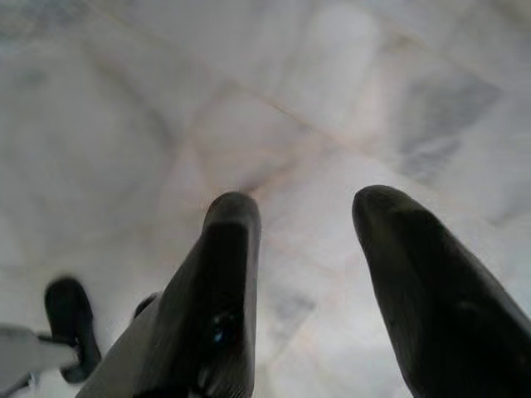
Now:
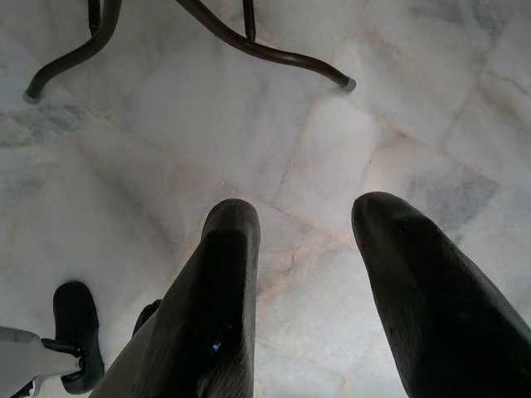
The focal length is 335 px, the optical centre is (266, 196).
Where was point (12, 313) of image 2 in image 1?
[17, 198]
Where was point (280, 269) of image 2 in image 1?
[277, 166]
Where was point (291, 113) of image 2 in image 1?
[293, 14]
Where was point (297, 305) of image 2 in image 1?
[292, 202]
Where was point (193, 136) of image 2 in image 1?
[195, 34]
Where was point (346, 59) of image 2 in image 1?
out of view
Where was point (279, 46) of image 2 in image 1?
out of view
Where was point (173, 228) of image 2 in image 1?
[173, 122]
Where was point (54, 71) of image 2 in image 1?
out of view
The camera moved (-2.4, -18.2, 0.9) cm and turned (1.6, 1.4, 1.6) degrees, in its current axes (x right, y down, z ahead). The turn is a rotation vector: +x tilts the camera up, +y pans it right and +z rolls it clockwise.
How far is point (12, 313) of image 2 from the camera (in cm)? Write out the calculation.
In image 1: (17, 198)
Lens distortion: small
With the camera's turn undone = (17, 198) rotated by (-1.6, -1.4, -1.6) degrees = (4, 215)
Shift in y = 215 − 313 = -98 px
Pixels from centre = 215 − 196 = 19 px
Depth = (focal length × move down − pixels from centre × move ahead) / shift = (335 × (-18.2) − 19 × 0.9) / (-98) = (-6097 − 17.1) / (-98) = -6114.1 / (-98) = 62.4 cm
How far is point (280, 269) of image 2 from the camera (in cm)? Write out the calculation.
In image 1: (277, 166)
Lens distortion: small
With the camera's turn undone = (277, 166) rotated by (-1.6, -1.4, -1.6) degrees = (268, 175)
Shift in y = 175 − 269 = -94 px
Pixels from centre = 175 − 196 = -21 px
Depth = (focal length × move down − pixels from centre × move ahead) / shift = (335 × (-18.2) − (-21) × 0.9) / (-94) = (-6097 − (-18.9)) / (-94) = -6078.1 / (-94) = 64.7 cm
